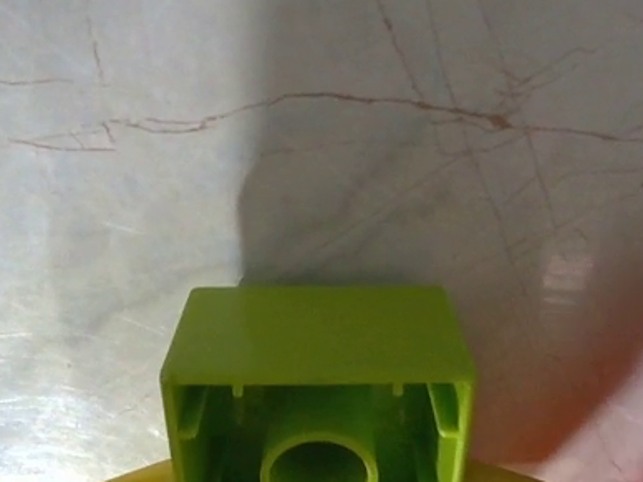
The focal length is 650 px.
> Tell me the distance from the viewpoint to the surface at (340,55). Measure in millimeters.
74
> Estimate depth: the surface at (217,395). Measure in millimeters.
78
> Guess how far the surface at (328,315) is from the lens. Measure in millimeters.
76
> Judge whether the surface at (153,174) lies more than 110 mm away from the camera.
No.
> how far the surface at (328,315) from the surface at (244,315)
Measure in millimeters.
10
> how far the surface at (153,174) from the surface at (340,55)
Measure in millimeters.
27
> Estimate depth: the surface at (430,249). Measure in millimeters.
84
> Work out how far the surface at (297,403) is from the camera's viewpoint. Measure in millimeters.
76
